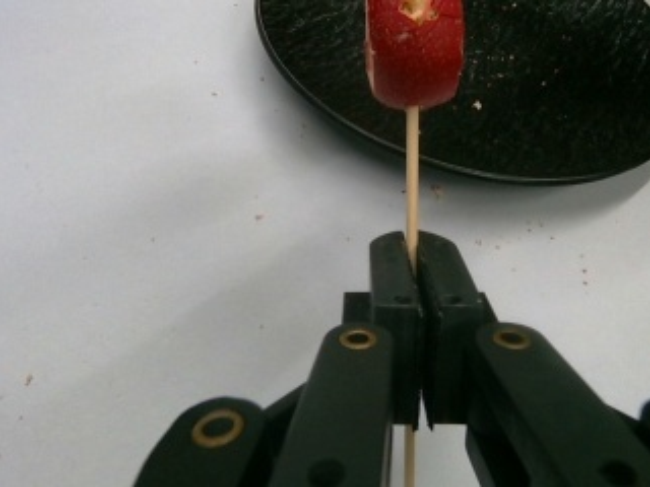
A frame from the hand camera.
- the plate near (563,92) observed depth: 19.9 centimetres
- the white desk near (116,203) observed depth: 16.8 centimetres
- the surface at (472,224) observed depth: 16.9 centimetres
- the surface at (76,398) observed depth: 13.2 centimetres
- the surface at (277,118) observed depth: 19.4 centimetres
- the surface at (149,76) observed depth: 20.4 centimetres
